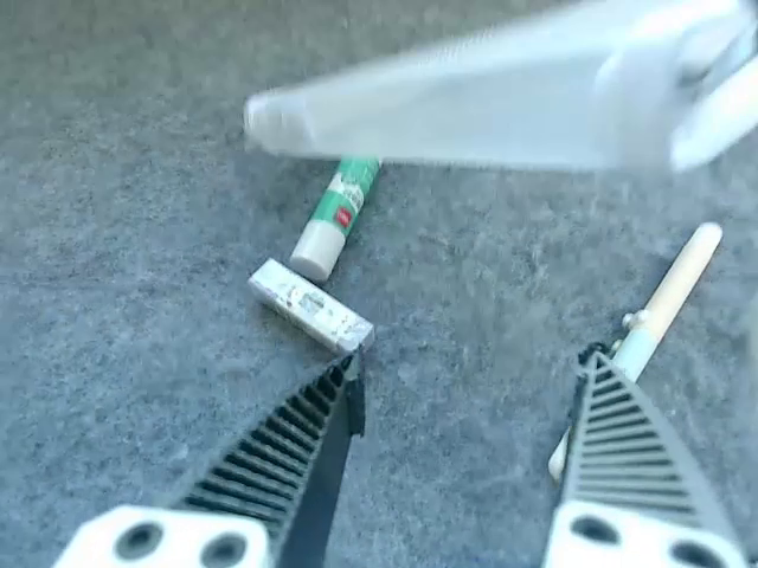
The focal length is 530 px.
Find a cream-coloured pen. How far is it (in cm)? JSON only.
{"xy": [663, 302], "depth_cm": 23.9}
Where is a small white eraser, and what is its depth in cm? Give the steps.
Location: (310, 305)
Opposite edges: (299, 326), (323, 291)
Apparent size = √((323 − 299)² + (326 − 291)²) = 42 px
Physical size ≈ 1.9 cm
Depth = focal length × physical size / apparent size = 530 × 1.9 / 42 = 24.0 cm
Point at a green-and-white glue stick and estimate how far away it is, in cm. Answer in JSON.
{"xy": [334, 218], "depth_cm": 25.8}
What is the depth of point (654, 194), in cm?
27.6
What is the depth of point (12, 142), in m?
0.31
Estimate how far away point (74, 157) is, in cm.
30.0
